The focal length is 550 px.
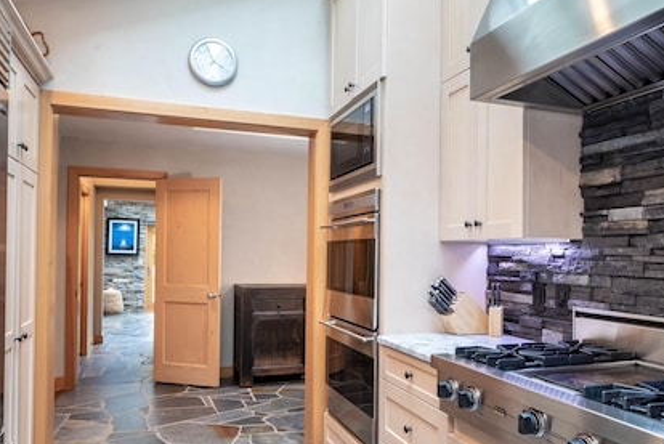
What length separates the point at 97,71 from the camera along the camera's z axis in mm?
3160

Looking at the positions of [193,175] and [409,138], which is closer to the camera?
[409,138]

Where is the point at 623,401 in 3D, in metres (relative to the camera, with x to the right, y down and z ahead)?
(0.70, 0.43, 1.27)

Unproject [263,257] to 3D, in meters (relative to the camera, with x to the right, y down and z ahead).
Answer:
(-0.73, 0.39, 6.00)

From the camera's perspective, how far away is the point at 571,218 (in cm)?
219

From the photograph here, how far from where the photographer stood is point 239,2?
3.46m

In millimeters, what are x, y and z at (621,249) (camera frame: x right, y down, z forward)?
(1090, 104, 2026)

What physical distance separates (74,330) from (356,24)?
4067 mm

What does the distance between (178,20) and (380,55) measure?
130 cm

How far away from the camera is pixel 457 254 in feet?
9.08

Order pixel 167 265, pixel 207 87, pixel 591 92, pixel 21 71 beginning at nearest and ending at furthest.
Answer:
pixel 591 92
pixel 21 71
pixel 207 87
pixel 167 265

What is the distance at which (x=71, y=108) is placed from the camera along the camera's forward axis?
3.12 meters

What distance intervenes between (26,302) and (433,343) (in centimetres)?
201

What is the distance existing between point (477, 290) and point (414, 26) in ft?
4.48

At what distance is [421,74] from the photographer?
9.13 ft

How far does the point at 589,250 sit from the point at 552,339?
43 cm

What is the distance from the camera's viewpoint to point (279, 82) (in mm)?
3476

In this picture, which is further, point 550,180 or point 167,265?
point 167,265

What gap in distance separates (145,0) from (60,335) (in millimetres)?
3464

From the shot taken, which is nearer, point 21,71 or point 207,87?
point 21,71

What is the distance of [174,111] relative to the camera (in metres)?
3.26

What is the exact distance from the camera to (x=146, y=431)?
157 inches

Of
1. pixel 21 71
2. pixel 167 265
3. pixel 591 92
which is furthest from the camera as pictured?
pixel 167 265
